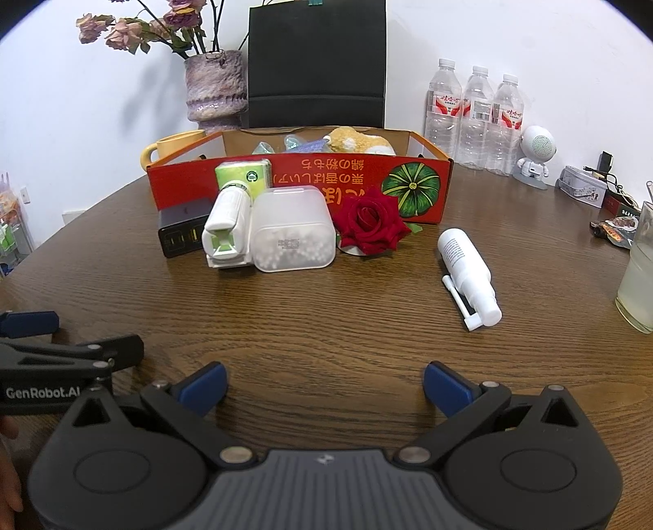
Question: whether the spot at pixel x=129, y=266 is farther from the viewer than the spot at pixel x=575, y=298
True or false?
Answer: true

Question: whether the spot at pixel x=319, y=430 is farther from the viewer than the spot at pixel x=117, y=416
True or false?
Answer: true

Question: whether the spot at pixel x=440, y=316 is farther from the viewer than the spot at pixel x=339, y=65
True or false?
Answer: false

Question: Looking at this photo, what's the depth of the spot at pixel x=337, y=127? Reply in plain English.
Answer: Along the camera's viewing axis, the spot at pixel x=337, y=127 is 41.9 cm out.

Question: How far do you reckon the spot at pixel x=440, y=316 is from the spot at pixel x=337, y=127? Reply in plain English.
Answer: The segment joining the spot at pixel x=440, y=316 and the spot at pixel x=337, y=127 has a length of 35.8 cm.

